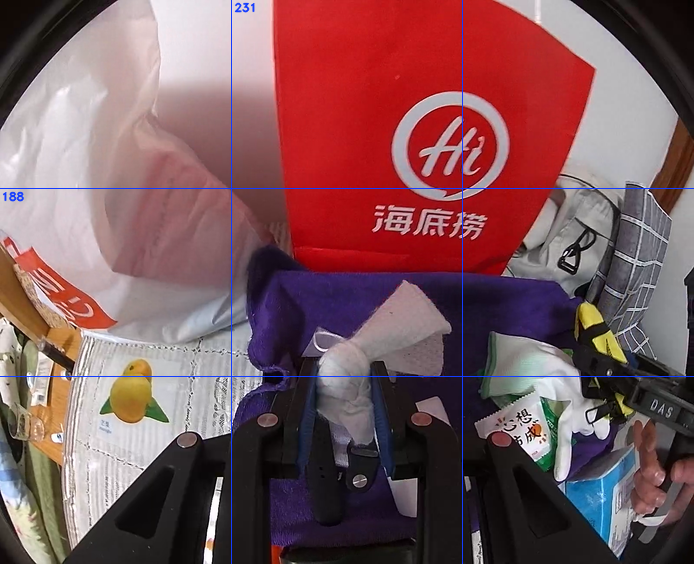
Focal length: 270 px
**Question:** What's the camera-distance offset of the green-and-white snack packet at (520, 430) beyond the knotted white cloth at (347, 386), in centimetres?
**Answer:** roughly 5.9 centimetres

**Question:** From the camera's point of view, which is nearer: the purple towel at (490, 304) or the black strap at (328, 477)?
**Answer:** the black strap

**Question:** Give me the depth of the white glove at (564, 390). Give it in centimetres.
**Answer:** roughly 16.6 centimetres

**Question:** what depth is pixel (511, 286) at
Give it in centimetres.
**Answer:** roughly 24.9 centimetres

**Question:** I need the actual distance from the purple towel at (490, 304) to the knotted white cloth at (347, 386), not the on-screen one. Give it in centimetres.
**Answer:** roughly 21.6 centimetres

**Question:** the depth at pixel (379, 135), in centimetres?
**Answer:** roughly 14.1 centimetres

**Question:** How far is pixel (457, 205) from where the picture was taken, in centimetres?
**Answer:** roughly 18.4 centimetres

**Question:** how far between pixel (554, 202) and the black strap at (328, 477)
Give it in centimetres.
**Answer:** roughly 33.5 centimetres

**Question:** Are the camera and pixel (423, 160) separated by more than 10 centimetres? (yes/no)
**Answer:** yes

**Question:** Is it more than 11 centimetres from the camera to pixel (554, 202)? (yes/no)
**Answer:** yes

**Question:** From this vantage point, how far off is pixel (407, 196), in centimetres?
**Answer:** roughly 17.9 centimetres

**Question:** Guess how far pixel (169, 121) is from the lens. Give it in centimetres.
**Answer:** roughly 18.1 centimetres

